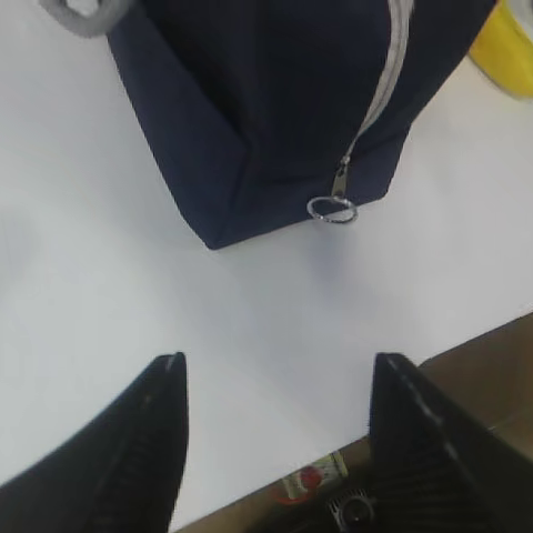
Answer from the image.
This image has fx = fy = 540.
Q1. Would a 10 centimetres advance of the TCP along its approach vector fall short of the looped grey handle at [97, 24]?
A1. Yes.

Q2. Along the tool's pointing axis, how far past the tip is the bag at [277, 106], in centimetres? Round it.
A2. 14 centimetres.

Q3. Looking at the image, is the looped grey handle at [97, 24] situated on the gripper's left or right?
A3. Left.

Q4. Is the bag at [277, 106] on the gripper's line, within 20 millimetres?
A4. No.

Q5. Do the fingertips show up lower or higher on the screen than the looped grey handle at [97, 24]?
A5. Lower.

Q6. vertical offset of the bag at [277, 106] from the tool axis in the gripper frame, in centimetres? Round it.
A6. 5 centimetres up.

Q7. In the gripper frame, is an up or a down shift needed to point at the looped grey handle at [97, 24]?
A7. Up.

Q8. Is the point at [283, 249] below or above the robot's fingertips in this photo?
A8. Above.

